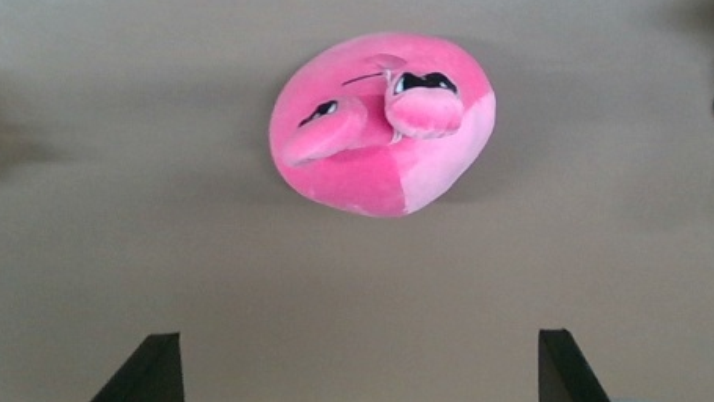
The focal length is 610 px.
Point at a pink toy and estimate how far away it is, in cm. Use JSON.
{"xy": [385, 118], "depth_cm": 41.5}
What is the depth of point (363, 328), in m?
0.62
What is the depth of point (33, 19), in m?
0.58
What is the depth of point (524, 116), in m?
0.57
